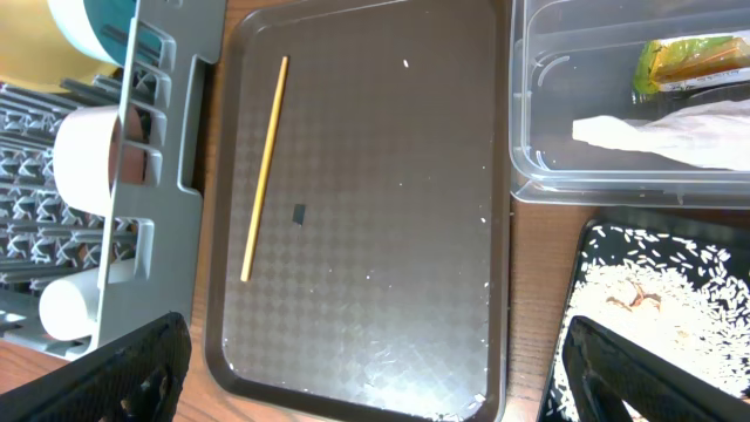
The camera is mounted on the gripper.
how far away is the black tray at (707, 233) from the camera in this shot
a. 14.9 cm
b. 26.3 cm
b
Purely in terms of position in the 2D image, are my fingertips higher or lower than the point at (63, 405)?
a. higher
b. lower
a
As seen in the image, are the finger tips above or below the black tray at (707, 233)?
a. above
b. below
b
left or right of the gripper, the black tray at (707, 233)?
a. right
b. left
a
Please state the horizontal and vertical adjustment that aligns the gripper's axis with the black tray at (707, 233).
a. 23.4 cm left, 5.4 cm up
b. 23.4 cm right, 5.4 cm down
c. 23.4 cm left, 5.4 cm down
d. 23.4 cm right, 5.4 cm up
b
